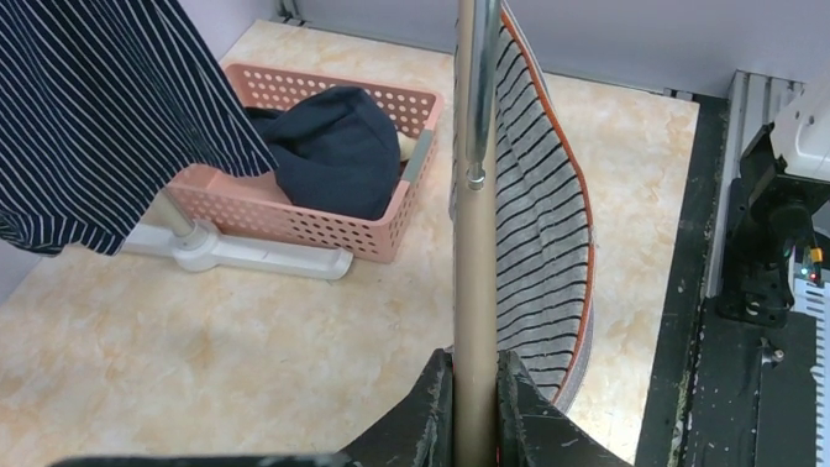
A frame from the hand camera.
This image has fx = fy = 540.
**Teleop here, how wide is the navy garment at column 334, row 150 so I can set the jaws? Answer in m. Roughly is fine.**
About 0.14 m

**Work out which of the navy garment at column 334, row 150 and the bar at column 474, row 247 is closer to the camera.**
The bar

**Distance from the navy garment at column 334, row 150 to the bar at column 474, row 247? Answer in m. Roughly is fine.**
About 0.52 m

